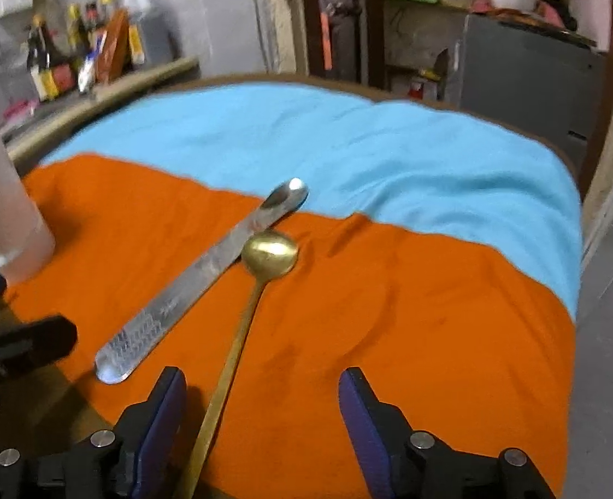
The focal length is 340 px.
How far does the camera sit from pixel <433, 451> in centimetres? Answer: Approximately 6.8 cm.
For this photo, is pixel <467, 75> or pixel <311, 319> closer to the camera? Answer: Pixel <311, 319>.
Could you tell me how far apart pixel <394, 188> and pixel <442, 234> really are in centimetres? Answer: Approximately 4.3 cm.
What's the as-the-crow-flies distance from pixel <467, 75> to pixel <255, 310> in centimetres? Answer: Approximately 94.0 cm.
